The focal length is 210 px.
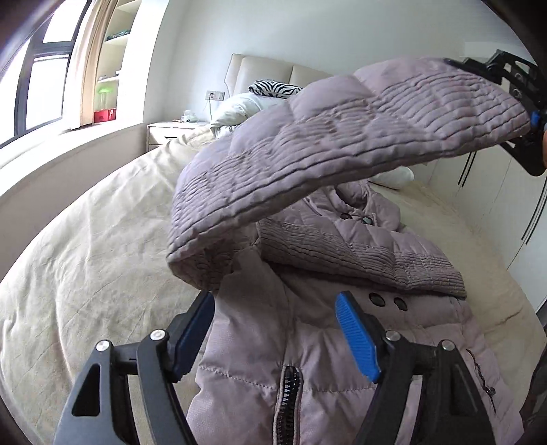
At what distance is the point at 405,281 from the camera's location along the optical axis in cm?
27.4

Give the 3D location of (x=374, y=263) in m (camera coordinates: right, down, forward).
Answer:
(0.145, 0.039, 0.278)

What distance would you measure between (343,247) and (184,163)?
0.47m

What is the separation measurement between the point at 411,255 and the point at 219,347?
35.4 cm

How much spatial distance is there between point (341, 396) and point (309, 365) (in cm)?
4.3

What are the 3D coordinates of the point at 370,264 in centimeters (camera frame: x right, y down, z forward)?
(13.6, 3.9, 27.2)

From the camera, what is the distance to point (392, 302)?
0.25 m

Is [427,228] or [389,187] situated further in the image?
[389,187]

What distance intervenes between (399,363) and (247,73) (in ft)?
6.03

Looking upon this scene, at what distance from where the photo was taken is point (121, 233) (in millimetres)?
248

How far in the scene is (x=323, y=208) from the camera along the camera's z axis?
15.29 inches

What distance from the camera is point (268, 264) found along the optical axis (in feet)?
0.82

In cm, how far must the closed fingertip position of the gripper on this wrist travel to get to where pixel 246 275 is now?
7.7

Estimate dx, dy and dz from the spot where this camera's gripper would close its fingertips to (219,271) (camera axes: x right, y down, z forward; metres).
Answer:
(-0.055, 0.001, 0.078)

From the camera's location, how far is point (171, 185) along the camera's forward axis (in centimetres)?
37.9

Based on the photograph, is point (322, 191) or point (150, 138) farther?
point (150, 138)

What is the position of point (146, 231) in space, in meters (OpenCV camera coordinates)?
(-0.188, -0.008, 0.268)

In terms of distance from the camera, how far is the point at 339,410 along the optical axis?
0.12 meters

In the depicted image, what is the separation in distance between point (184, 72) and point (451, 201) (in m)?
2.96

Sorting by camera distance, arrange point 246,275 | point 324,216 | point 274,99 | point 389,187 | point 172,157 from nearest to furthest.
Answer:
point 246,275
point 324,216
point 172,157
point 274,99
point 389,187

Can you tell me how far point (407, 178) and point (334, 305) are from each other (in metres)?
0.89

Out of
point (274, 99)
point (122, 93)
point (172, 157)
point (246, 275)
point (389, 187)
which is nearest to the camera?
point (246, 275)

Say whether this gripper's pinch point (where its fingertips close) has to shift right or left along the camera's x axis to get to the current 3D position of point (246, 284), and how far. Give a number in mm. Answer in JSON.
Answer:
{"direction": "left", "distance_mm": 26}

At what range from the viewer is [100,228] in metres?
0.24

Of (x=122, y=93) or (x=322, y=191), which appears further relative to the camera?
(x=122, y=93)

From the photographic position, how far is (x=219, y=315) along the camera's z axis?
6.53 inches

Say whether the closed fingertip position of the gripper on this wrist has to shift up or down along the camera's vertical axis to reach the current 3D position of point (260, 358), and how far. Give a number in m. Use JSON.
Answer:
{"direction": "down", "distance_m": 0.062}
